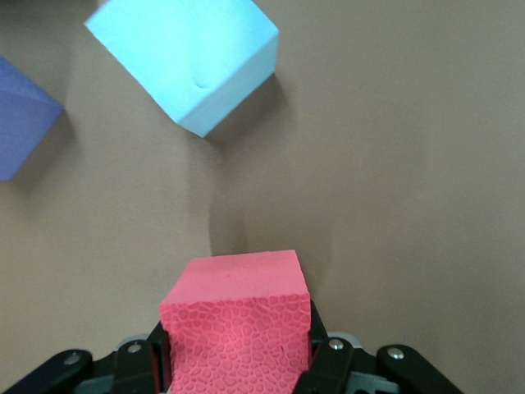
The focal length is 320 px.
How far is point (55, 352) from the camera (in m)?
0.212
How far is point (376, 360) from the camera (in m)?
0.108
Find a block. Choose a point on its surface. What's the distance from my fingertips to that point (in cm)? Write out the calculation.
Where the fingertips would meet: at (243, 314), depth: about 16.4 cm
Block: at (235, 311), depth: about 12.0 cm
Ahead = object depth - fingertip depth = 12.0 - 16.4 = -4.4 cm
Right of the fingertips: about 0.0 cm
Down from the fingertips: about -1.7 cm
Distance = sqrt(ahead^2 + right^2 + down^2) = sqrt((-4.4)^2 + 0.0^2 + (-1.7)^2) = 4.7 cm
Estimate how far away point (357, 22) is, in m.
0.191
